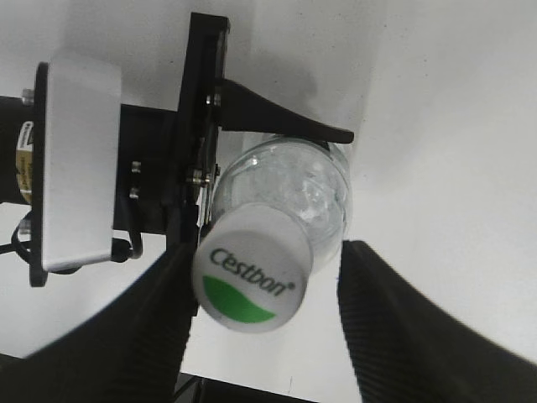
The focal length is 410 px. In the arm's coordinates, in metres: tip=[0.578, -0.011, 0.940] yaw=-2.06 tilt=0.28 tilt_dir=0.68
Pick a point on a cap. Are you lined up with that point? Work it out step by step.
Cap: at (252, 281)
Spot straight below the gripper: (266, 272)
Gap right in the image ~ 0.000 m
Gap up in the image ~ 0.004 m
Image right, in the arm's axes = (cos(yaw), sin(yaw)) = (cos(-2.06), sin(-2.06)) = (-0.470, -0.883)
Image up, in the arm's axes = (-sin(yaw), cos(yaw)) = (0.883, -0.470)
Move = gap right * image right + gap up * image up = 0.000 * (-0.470, -0.883) + 0.004 * (0.883, -0.470) = (0.004, -0.002) m
New position = tip + move = (0.578, -0.011) + (0.004, -0.002) = (0.582, -0.013) m
Distance to move = sqrt(0.004**2 + (-0.002)**2) = 0.004 m
Lined up (within 0.02 m)? 0.004 < 0.02, so yes
